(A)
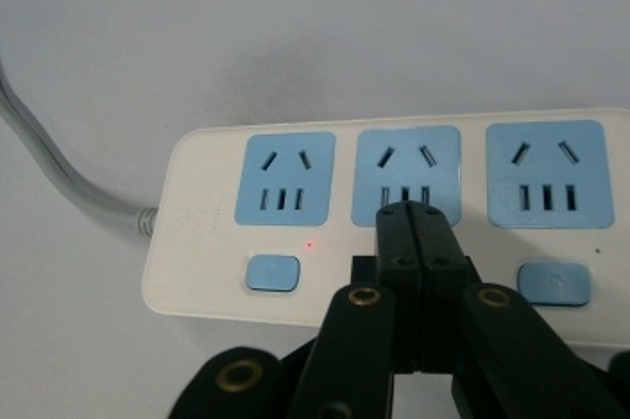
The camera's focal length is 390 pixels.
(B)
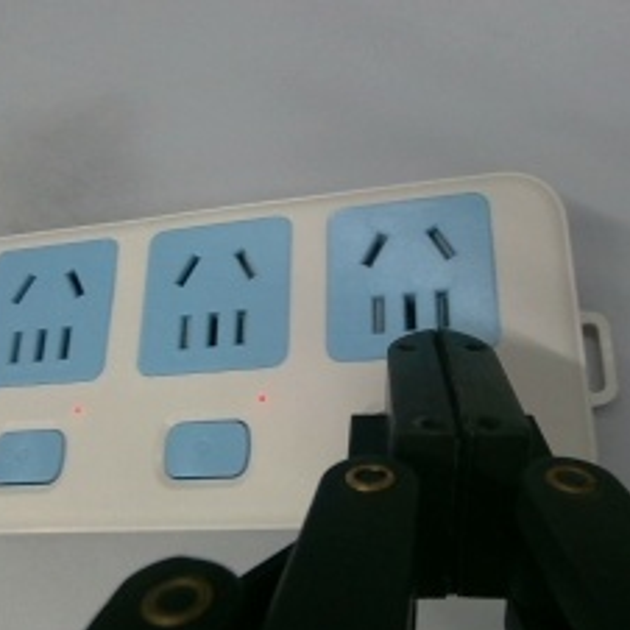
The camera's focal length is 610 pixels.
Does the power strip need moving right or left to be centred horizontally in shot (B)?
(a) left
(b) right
b
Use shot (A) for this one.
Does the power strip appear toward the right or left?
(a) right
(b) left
a
